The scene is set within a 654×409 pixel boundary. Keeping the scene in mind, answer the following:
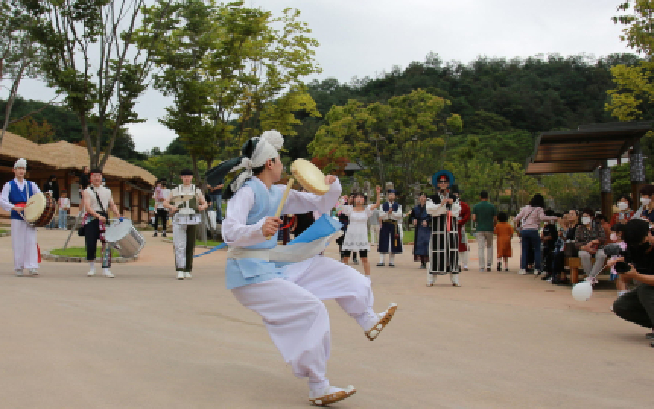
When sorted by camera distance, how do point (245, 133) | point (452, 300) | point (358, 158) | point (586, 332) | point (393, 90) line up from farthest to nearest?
point (393, 90) → point (358, 158) → point (245, 133) → point (452, 300) → point (586, 332)

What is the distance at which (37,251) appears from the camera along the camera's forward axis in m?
12.2

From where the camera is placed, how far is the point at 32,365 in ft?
16.7

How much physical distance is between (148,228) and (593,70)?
6666cm

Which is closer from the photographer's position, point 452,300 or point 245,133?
point 452,300

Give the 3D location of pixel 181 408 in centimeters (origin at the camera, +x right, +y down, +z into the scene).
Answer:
(-89, 125, 426)

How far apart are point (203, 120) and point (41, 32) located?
6.30 meters

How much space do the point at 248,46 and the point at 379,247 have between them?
1087cm

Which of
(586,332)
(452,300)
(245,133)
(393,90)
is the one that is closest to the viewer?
(586,332)

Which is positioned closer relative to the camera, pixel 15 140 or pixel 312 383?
pixel 312 383

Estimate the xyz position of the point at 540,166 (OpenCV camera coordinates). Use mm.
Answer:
(5911, -1072, 19942)

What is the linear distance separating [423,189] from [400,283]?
2425cm

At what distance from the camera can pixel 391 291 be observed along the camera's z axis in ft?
39.2

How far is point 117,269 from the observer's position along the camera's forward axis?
14177 mm

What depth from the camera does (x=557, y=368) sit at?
20.3ft

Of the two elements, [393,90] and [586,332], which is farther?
[393,90]

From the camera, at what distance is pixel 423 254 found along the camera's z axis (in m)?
16.5

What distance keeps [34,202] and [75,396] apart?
831 centimetres

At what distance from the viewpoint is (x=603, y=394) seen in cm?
536

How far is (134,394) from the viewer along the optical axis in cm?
449

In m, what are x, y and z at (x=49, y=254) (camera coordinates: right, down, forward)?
(-6.62, 1.20, 16.22)

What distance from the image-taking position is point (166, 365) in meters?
5.42

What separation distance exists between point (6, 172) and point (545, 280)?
85.2 ft
